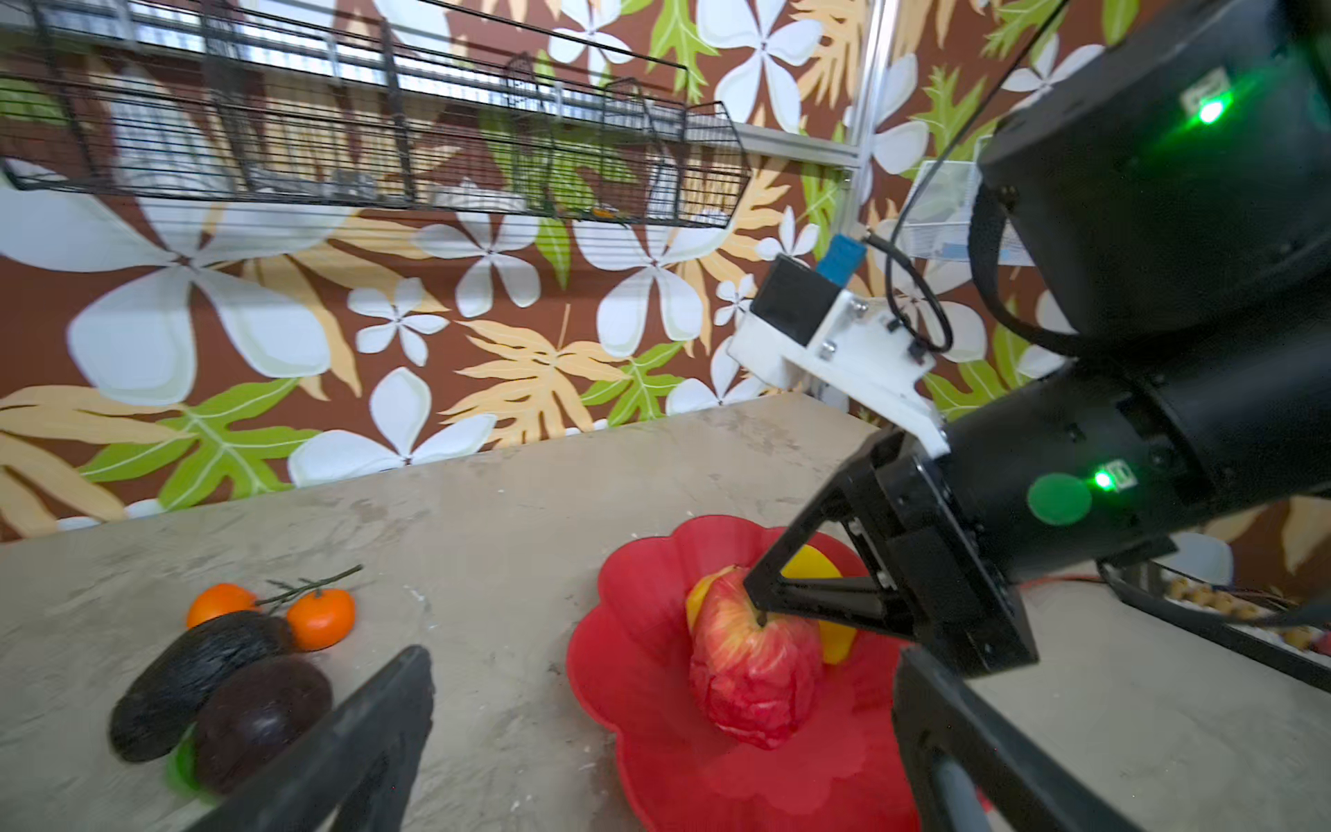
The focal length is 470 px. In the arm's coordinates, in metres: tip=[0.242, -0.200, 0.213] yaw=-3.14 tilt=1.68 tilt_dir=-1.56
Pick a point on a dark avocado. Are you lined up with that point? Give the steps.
Dark avocado: pixel (274, 697)
Going straight down, the gripper lands: below the image
Error right in the image ≈ -0.188 m
Error up in the image ≈ 0.110 m
Image right, in the arm's axes = (cos(yaw), sin(yaw)) = (cos(-3.14), sin(-3.14)) = (-1.000, -0.002)
Image up, in the arm's axes = (-sin(yaw), cos(yaw)) = (0.002, -1.000)
Move = error right × image right + error up × image up = -0.188 × (-1.000, -0.002) + 0.110 × (0.002, -1.000) = (0.188, -0.110) m
Goal = tip + move = (0.242, -0.200) + (0.188, -0.110) = (0.430, -0.310) m
Distance to move = √(0.188² + (-0.110)²) = 0.218 m
Lined up (within 0.02 m)? 0.218 ≥ 0.02, so no
